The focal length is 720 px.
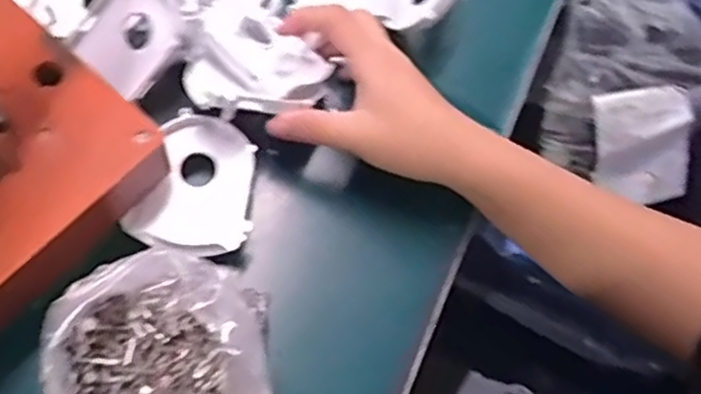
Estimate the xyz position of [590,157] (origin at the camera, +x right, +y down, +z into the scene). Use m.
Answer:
(0.191, -0.034, 0.617)

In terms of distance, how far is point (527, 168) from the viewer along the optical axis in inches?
16.51

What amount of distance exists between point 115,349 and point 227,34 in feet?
0.652

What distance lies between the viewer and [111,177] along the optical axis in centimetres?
36.9

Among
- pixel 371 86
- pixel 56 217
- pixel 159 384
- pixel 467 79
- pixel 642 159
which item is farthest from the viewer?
pixel 642 159

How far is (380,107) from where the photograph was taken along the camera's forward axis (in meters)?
0.410

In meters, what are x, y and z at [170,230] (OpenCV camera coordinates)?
(-0.106, 0.020, 0.410)

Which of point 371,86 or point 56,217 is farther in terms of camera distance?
point 371,86

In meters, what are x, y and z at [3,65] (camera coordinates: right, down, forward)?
(-0.193, -0.073, 0.377)

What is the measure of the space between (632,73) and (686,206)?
0.781ft

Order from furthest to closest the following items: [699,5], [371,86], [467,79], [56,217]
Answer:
1. [699,5]
2. [467,79]
3. [371,86]
4. [56,217]

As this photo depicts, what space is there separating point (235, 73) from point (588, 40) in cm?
31.3

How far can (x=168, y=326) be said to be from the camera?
12.78 inches

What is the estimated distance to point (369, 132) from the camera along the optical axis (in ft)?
1.350

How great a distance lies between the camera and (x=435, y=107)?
1.354ft

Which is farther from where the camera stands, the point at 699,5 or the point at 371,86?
the point at 699,5

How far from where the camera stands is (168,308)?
12.78 inches

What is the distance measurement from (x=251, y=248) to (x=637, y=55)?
1.186ft

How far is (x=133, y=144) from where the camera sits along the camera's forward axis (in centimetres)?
37.2

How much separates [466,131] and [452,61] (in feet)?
0.325

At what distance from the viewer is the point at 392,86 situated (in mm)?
412

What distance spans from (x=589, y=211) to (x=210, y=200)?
21.2 cm

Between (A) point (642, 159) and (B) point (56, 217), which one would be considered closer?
(B) point (56, 217)
